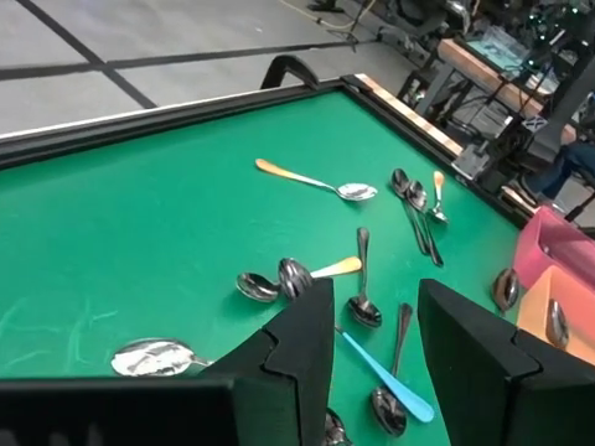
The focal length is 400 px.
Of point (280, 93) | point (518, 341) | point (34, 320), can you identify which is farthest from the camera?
point (280, 93)

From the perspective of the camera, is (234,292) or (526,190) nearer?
(234,292)

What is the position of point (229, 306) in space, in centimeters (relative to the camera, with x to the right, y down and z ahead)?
(-5.9, 7.4, 36.1)

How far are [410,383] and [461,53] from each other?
71.42 inches

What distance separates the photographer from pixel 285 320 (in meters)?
0.08

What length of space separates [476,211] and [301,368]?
2.320ft

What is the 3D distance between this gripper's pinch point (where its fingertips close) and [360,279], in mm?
350

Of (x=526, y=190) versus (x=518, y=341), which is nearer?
(x=518, y=341)

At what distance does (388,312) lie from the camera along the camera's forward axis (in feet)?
1.42

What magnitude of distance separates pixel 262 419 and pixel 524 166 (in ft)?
2.62

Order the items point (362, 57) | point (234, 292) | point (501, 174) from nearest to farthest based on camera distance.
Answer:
point (234, 292), point (501, 174), point (362, 57)

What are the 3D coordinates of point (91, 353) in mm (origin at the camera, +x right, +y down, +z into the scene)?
(-142, 91, 292)

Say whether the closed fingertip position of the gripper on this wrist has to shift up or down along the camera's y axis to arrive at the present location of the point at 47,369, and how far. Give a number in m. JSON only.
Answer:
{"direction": "down", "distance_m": 0.075}

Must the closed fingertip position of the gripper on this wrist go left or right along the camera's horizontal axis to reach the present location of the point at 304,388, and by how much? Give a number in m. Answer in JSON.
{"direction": "left", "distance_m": 0.021}

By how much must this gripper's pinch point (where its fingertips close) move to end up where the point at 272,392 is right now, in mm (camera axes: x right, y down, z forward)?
(-25, -1, -62)

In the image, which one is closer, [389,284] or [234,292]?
[234,292]

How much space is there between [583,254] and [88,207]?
0.76 meters

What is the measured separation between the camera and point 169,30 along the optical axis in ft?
8.29

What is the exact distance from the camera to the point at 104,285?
1.087 feet

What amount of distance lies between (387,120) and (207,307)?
0.58 metres

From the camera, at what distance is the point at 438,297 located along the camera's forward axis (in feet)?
0.29

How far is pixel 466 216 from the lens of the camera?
0.66 meters

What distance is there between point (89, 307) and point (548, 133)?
703mm

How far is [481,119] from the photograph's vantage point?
305.9 centimetres

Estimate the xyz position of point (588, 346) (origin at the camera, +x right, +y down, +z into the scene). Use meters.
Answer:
(0.419, 0.178, 0.532)

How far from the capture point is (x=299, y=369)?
0.199 feet

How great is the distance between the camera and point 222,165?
0.50 m
